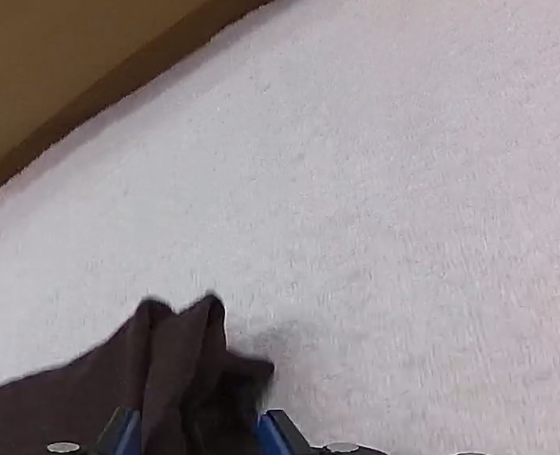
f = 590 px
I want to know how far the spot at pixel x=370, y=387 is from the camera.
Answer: Its depth is about 0.190 metres.
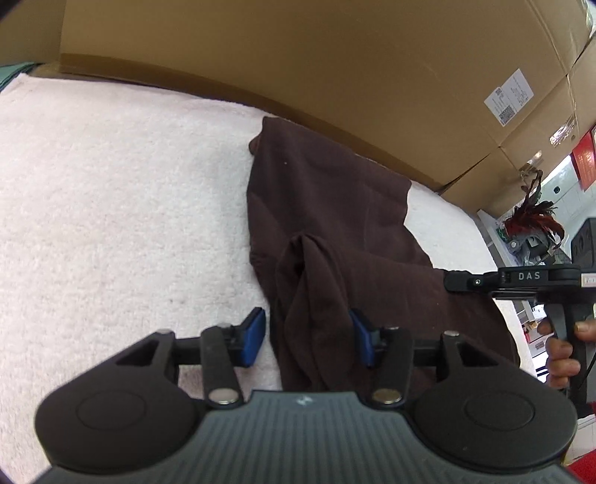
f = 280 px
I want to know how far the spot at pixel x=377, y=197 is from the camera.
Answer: Its depth is about 0.260 metres.
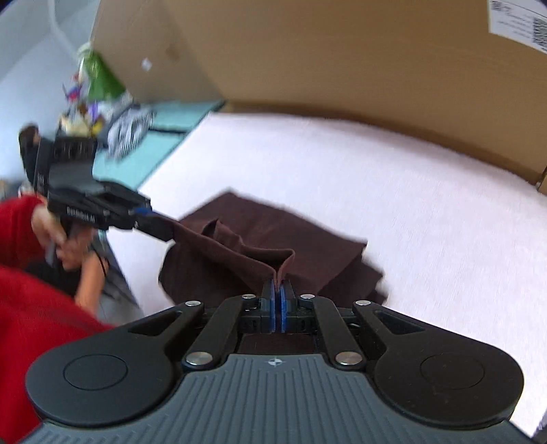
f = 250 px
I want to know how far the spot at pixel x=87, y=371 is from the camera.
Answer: Its depth is about 0.042 metres.
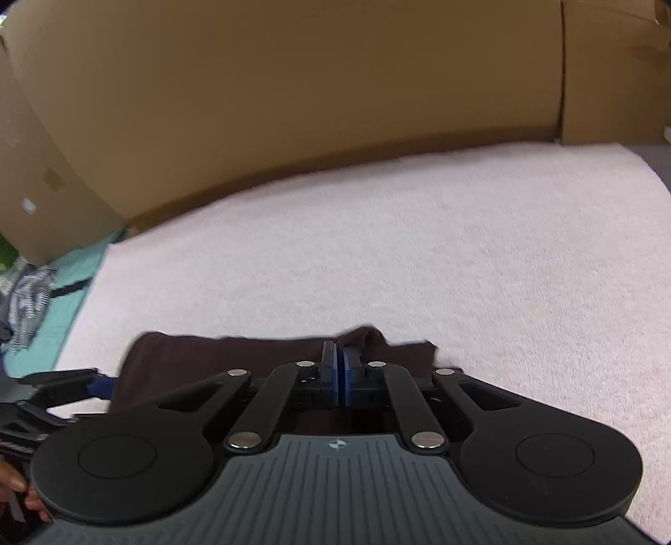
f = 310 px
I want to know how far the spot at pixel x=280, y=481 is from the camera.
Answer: Its depth is about 0.047 metres.
